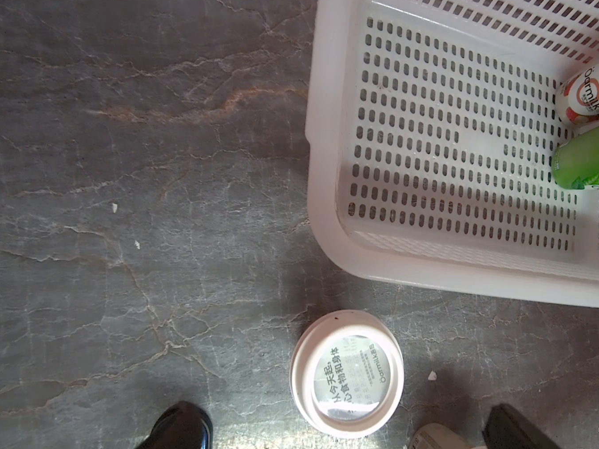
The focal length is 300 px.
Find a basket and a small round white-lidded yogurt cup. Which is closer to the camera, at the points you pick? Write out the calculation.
Basket: pixel (441, 207), depth ~ 28.4 cm
Small round white-lidded yogurt cup: pixel (346, 370), depth ~ 18.9 cm
Comparison: 18.9 < 28.4
Closer: small round white-lidded yogurt cup
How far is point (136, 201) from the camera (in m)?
0.220
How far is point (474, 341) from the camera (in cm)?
29.1
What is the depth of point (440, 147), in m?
0.280
